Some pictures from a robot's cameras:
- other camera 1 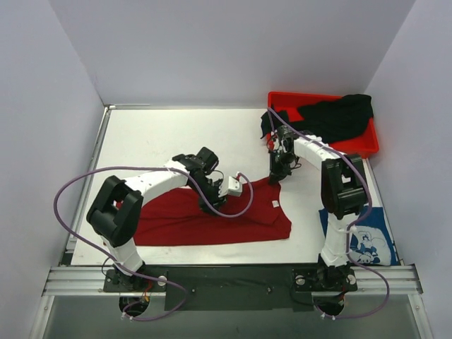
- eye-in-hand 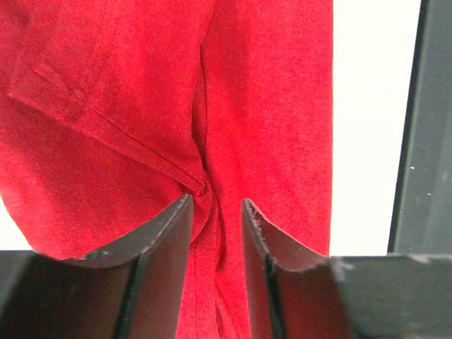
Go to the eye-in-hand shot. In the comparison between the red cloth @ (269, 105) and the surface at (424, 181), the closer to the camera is the red cloth @ (269, 105).
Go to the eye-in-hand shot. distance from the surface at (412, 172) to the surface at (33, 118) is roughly 27.9 cm
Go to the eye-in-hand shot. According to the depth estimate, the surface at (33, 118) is 15.4 cm from the camera.
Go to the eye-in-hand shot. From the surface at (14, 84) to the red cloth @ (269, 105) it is 14.6 cm.
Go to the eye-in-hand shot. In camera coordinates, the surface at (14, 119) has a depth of 15.1 cm.
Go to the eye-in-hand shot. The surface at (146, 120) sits 16.6 cm from the camera.
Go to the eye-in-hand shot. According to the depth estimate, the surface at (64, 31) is 14.5 cm from the camera.
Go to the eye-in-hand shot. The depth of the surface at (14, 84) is 14.4 cm.
